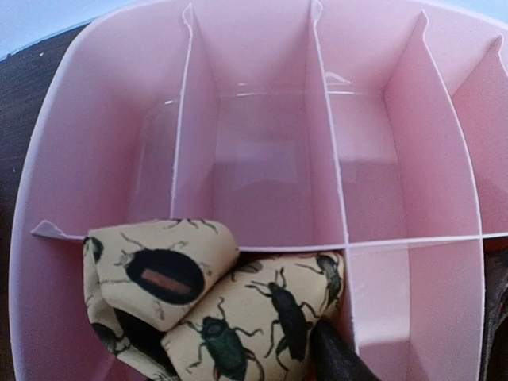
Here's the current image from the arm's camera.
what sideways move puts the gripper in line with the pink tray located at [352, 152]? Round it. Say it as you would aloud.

right: two inches

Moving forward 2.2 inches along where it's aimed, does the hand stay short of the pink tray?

yes

